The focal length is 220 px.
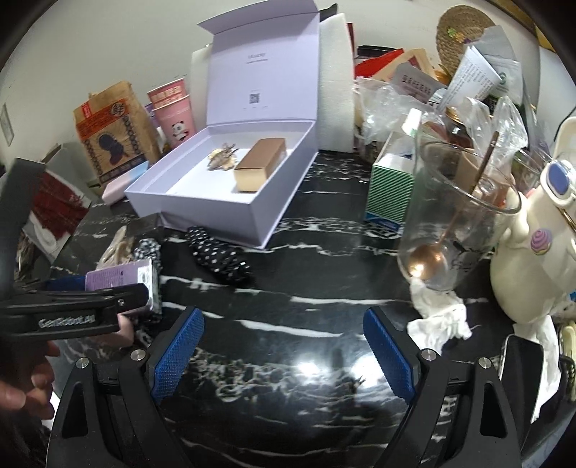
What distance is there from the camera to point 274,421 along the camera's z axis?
0.12 meters

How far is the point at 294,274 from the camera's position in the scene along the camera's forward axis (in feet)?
0.66

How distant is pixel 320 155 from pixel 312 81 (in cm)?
12.9

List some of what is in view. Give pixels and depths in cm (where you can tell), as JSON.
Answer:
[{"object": "cream figurine", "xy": [533, 259]}, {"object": "glass tumbler", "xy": [457, 216]}, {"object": "copper spoon", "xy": [432, 263], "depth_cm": 14.1}]

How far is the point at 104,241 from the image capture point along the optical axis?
282mm

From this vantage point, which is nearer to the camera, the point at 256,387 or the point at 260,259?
the point at 256,387

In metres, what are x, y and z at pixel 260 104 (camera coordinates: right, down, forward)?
(-0.041, -0.244, 0.326)

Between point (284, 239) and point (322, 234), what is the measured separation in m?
0.04

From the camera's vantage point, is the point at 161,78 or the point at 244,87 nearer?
the point at 244,87

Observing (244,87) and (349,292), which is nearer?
(349,292)

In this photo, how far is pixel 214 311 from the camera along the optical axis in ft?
0.61

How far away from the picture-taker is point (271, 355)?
15.5 centimetres

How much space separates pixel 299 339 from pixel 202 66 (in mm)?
514

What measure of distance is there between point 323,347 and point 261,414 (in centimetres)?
7.0

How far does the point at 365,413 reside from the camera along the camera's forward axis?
115 millimetres

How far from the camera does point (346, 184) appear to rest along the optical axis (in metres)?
0.28

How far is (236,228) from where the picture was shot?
216mm

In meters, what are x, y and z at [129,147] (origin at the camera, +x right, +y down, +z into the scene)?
(-0.336, -0.214, 0.362)
